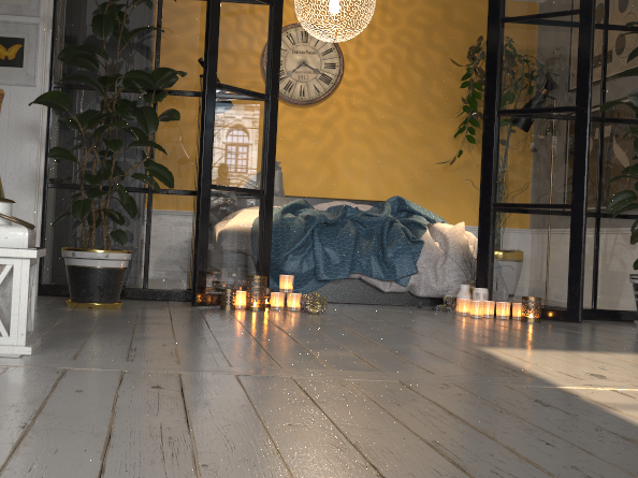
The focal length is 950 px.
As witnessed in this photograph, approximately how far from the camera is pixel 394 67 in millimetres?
8433

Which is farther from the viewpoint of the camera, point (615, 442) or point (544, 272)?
point (544, 272)

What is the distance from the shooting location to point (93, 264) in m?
4.64

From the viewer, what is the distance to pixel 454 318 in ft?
17.7

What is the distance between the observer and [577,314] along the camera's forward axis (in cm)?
544

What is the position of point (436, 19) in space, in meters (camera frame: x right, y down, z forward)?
(1.04, -1.94, 8.49)

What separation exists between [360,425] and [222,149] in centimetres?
331

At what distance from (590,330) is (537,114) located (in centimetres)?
131

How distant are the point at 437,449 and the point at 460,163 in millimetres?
6825

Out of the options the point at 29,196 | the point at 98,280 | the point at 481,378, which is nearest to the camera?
the point at 481,378

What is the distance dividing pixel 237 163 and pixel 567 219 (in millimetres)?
1889

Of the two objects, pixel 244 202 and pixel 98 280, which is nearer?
pixel 98 280

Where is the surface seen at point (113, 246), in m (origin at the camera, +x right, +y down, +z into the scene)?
(-1.19, 0.04, 5.43)

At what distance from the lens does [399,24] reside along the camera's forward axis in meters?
8.44

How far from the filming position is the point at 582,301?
5.44m

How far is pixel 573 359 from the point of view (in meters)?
3.65

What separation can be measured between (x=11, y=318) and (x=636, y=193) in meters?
4.26

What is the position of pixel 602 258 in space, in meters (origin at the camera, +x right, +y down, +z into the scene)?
(1.71, 0.11, 5.93)

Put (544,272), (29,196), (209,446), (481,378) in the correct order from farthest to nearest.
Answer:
(544,272) > (29,196) > (481,378) > (209,446)

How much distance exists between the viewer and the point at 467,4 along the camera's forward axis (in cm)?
854

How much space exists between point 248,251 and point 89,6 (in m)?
1.70

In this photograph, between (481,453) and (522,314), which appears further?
(522,314)

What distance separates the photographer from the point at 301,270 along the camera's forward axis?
6.00 metres
